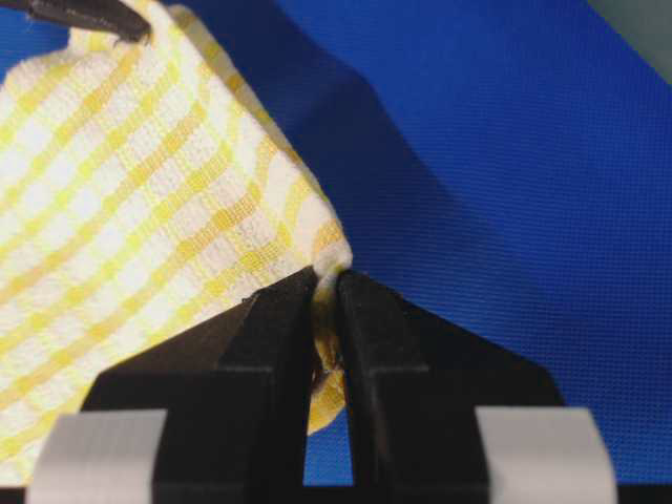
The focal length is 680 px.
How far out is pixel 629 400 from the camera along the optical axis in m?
0.186

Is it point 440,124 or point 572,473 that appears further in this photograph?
point 440,124

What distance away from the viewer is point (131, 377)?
84mm

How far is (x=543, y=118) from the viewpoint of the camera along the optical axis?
20.7 cm

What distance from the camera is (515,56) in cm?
21.5

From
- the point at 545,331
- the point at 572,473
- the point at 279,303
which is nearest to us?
the point at 572,473

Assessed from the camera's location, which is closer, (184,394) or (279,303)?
(184,394)

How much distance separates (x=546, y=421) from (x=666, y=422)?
0.420 feet

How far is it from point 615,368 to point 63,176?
171 mm

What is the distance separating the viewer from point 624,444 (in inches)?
7.22

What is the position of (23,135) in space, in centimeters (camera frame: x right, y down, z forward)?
(-9.6, -3.9, 21.2)

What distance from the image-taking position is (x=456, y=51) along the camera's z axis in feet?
0.714

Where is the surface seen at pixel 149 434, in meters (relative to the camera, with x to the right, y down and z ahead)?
(-0.020, 0.019, 0.074)

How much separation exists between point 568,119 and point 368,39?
6.9cm

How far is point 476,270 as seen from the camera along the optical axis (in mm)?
200

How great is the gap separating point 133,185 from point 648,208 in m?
0.151

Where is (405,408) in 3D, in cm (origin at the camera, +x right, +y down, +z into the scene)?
(0.9, 1.7, 7.9)

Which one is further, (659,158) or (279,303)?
(659,158)

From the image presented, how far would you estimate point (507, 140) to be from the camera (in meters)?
0.207

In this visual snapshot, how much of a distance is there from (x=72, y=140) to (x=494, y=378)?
16.7cm

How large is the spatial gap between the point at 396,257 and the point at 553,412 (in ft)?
0.421

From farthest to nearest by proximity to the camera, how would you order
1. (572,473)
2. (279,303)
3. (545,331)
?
(545,331) > (279,303) > (572,473)

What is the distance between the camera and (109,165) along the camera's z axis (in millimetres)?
206
